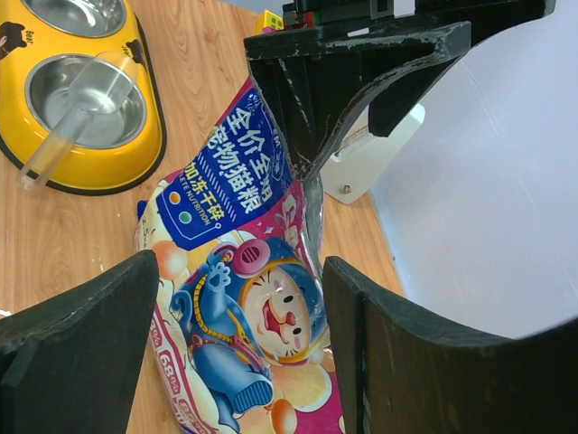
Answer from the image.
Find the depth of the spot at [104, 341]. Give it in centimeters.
9.4 centimetres
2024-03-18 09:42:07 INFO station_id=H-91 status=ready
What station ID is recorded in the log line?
The station ID recorded is H-91.
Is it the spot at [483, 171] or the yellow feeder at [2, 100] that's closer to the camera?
The yellow feeder at [2, 100]
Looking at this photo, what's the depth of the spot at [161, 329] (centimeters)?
35.1 centimetres
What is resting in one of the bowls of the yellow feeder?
A clear plastic scoop is resting in one of the bowls.
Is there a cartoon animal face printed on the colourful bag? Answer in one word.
Yes
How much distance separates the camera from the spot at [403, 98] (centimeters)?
26.5 centimetres
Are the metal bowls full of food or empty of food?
The metal bowls are empty of food.
